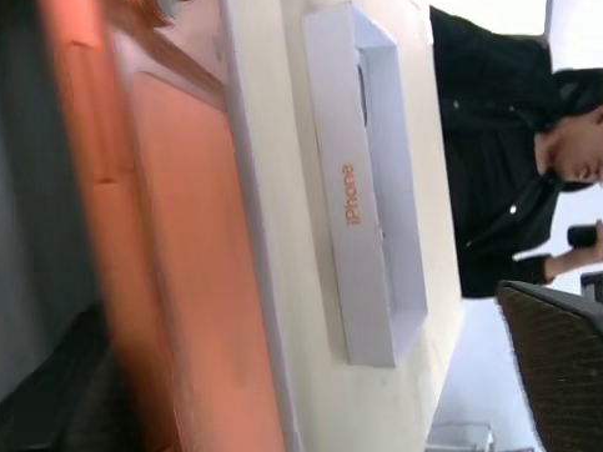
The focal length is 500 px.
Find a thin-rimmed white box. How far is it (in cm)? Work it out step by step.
Location: (352, 58)
Opposite edges: (346, 3), (390, 366)
Size in pixels = √((390 − 346)² + (366 − 3)²) = 366 px
Real size ≈ 18.9 cm
Distance from the camera = focal length × real size ÷ size in pixels = 500 × 18.9 ÷ 366 = 25.8 cm
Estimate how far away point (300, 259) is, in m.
0.226
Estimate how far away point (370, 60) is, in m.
0.333
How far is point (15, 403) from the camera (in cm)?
6.1
